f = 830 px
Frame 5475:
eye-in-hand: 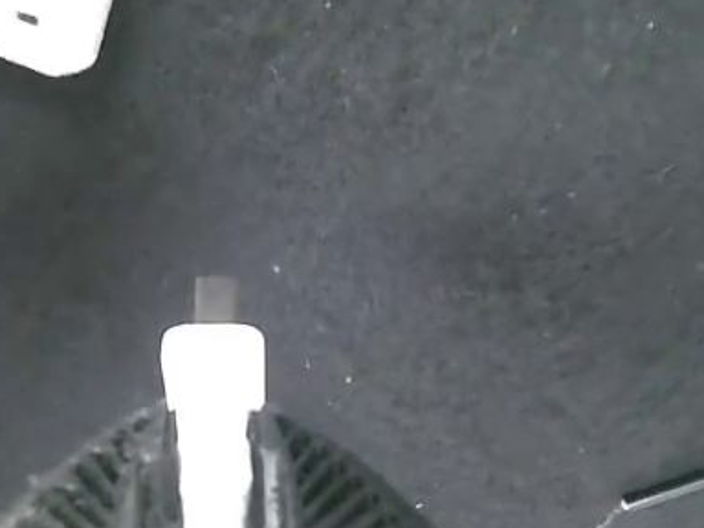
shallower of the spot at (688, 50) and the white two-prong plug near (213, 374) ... the white two-prong plug near (213, 374)
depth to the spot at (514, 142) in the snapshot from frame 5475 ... 18.6 centimeters
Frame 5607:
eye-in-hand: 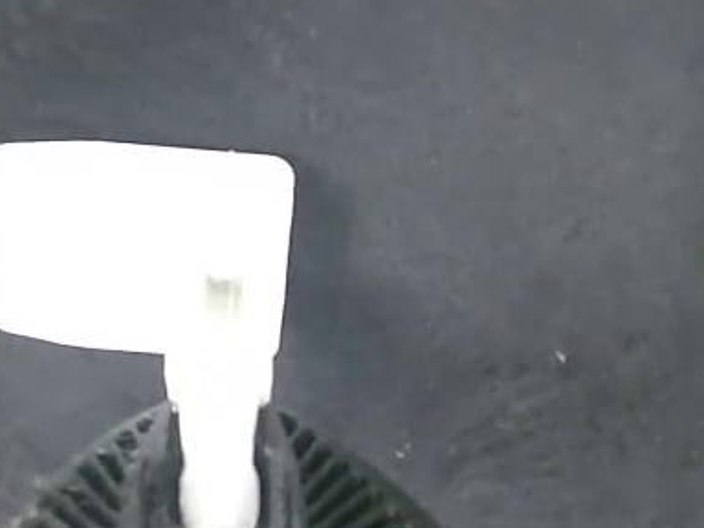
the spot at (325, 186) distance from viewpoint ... 13.7 centimeters
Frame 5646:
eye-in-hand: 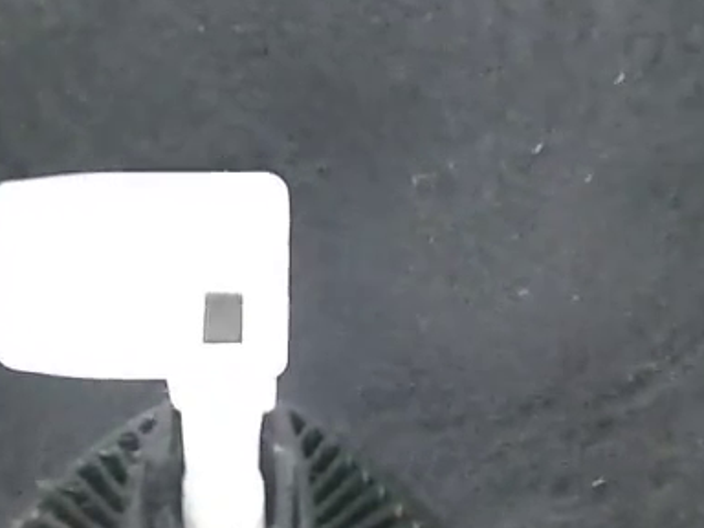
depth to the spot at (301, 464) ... 11.3 centimeters
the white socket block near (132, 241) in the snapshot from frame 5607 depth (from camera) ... 11.7 centimeters
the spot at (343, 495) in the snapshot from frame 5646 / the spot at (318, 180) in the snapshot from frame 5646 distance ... 4.5 centimeters
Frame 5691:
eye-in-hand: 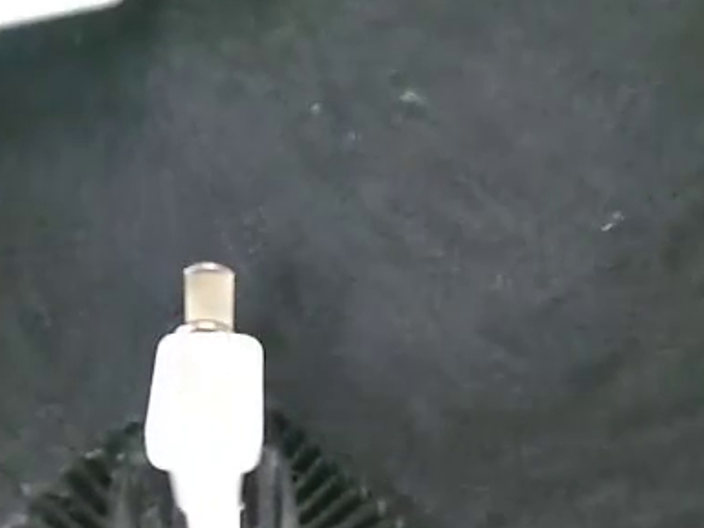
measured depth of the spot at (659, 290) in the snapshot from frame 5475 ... 19.9 centimeters
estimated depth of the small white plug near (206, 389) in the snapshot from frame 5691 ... 11.2 centimeters
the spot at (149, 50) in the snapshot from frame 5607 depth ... 12.6 centimeters
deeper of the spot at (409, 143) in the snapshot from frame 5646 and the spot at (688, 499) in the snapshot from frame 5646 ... the spot at (688, 499) in the snapshot from frame 5646
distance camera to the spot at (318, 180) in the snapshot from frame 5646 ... 12.2 centimeters
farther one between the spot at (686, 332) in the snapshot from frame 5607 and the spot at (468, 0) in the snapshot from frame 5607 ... the spot at (686, 332) in the snapshot from frame 5607
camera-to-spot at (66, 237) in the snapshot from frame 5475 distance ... 18.6 centimeters
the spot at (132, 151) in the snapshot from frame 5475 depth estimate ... 18.1 centimeters
